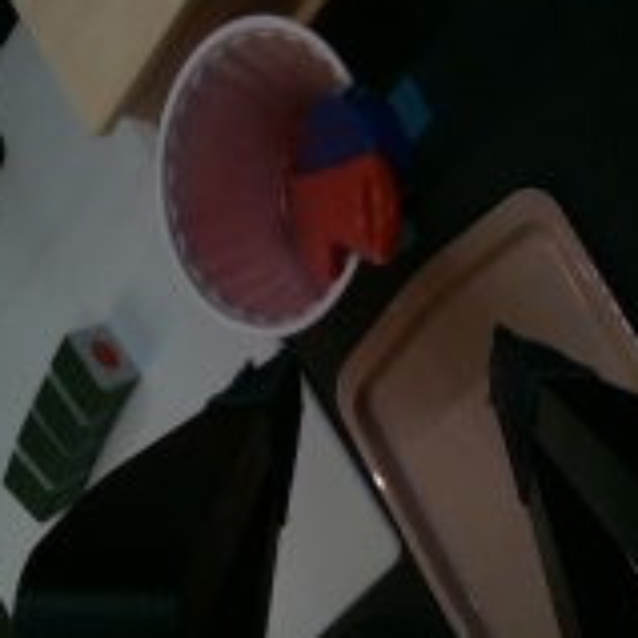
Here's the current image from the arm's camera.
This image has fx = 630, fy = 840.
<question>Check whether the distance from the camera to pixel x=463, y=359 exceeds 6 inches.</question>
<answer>yes</answer>
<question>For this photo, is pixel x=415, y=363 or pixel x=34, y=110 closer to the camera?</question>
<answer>Closer: pixel x=415, y=363</answer>
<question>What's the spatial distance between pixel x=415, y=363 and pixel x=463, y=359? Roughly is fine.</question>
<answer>I'd say 1 inch.</answer>
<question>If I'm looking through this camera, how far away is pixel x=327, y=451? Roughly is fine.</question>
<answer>I'd estimate 15 inches.</answer>
